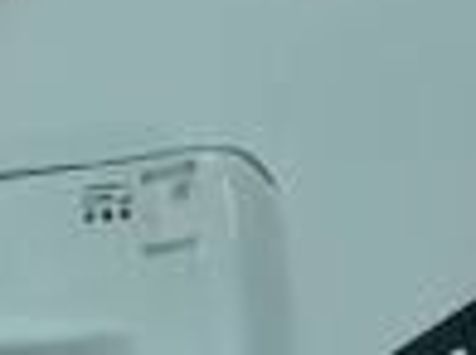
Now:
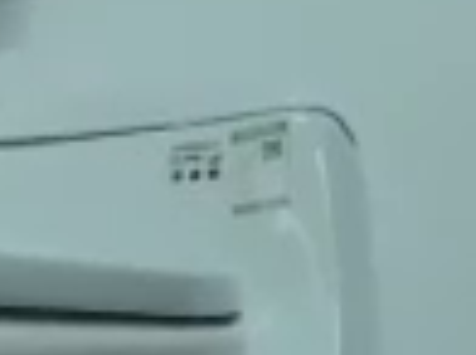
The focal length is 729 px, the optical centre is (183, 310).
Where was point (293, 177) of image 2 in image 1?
[201, 218]
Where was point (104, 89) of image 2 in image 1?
[33, 122]
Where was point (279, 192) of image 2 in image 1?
[186, 232]
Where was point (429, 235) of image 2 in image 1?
[353, 264]
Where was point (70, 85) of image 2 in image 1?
[0, 117]
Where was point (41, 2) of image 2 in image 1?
out of view
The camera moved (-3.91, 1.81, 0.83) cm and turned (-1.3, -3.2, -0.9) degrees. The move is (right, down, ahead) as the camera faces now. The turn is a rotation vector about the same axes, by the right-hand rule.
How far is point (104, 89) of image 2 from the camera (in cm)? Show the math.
Match in image 1: (33, 122)
Lens distortion: too large to triangulate
Depth by eye ≈ 99.2 cm
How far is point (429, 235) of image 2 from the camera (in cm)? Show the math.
Match in image 1: (353, 264)
Lens distortion: too large to triangulate
Depth by eye ≈ 83.0 cm
